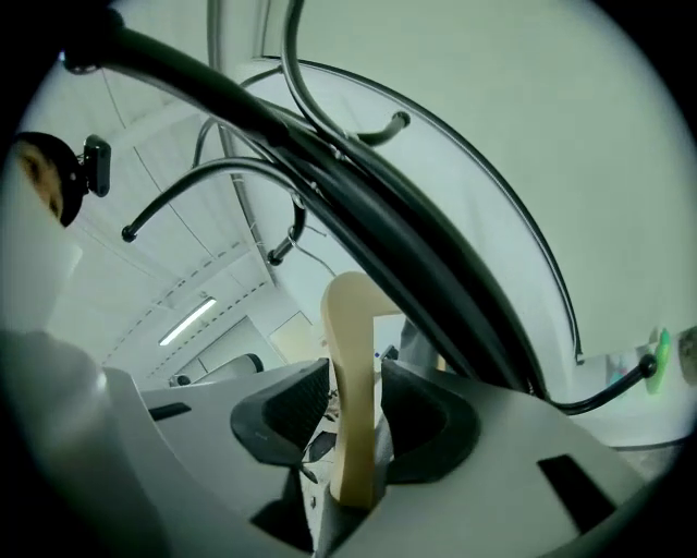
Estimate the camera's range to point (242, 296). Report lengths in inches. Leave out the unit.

129.1

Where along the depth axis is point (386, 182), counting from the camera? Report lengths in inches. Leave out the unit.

2.9

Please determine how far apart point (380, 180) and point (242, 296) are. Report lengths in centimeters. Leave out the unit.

405.0

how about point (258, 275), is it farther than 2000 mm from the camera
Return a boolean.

true

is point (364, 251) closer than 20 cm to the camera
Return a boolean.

true

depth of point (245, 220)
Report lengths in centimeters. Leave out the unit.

161.0

